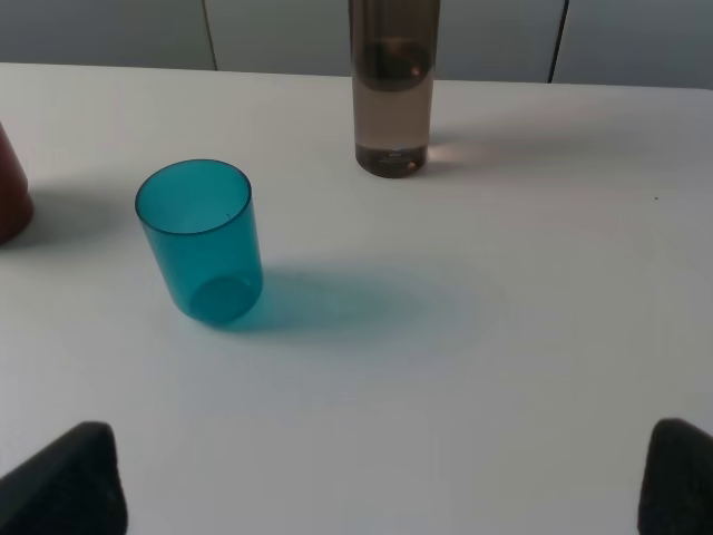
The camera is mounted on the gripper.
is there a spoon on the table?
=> No, there's no spoon in view.
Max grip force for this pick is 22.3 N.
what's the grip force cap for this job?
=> 22.3 N
How far away from the viewer does the red cup at pixel 9,190 sit?
=> Around 50.2 centimeters.
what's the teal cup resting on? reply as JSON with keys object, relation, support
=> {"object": "teal cup", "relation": "on", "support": "white table"}
How long would a straight line from the red cup at pixel 9,190 to the teal cup at pixel 202,241 be?
=> Estimated: 20.0 centimeters.
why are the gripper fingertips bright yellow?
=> They aren't yellow, the fingertips are black.
What distance is pixel 689,232 from the camera at?
=> 53.4 centimeters from the camera.
Of pixel 283,482 and the spot at pixel 392,90, which lies nearer to the camera?
=> The closer one is pixel 283,482.
